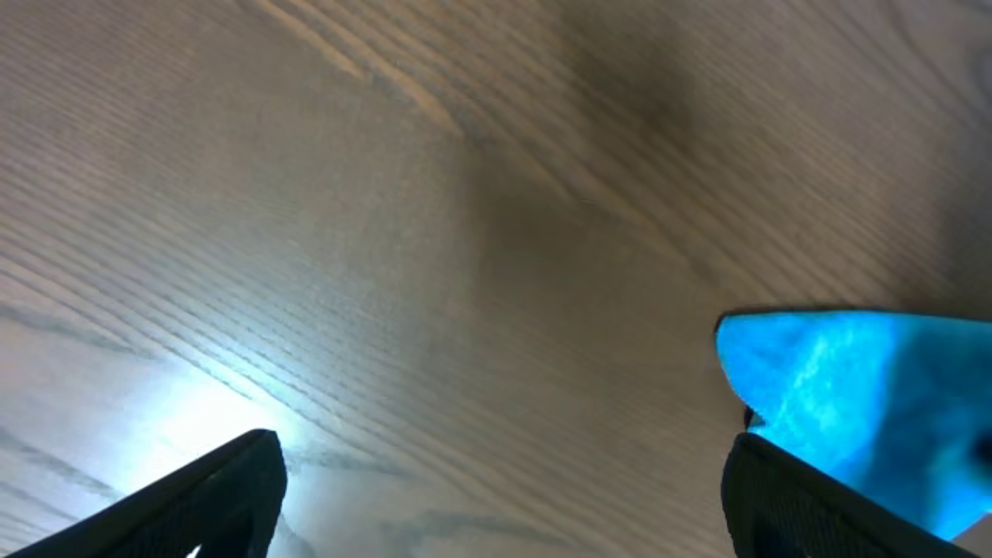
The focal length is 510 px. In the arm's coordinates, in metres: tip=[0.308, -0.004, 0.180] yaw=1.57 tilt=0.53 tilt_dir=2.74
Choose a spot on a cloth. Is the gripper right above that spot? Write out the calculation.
Cloth: at (862, 385)
Going straight down, the gripper lands at: (421, 348)
Gap right in the picture: about 0.297 m
Gap up in the picture: about -0.029 m
Picture right, in the arm's axes = (cos(yaw), sin(yaw)) = (cos(1.57), sin(1.57)) = (0.001, 1.000)
Picture up, in the arm's axes = (-sin(yaw), cos(yaw)) = (-1.000, 0.001)
Move = gap right * picture right + gap up * picture up = 0.297 * (0.001, 1.000) + (-0.029) * (-1.000, 0.001) = (0.029, 0.297) m
Goal = tip + move = (0.308, -0.004) + (0.029, 0.297) = (0.337, 0.293) m
Distance to move = sqrt(0.029^2 + 0.297^2) = 0.298 m
Lined up (within 0.02 m)? 0.298 >= 0.02, so no
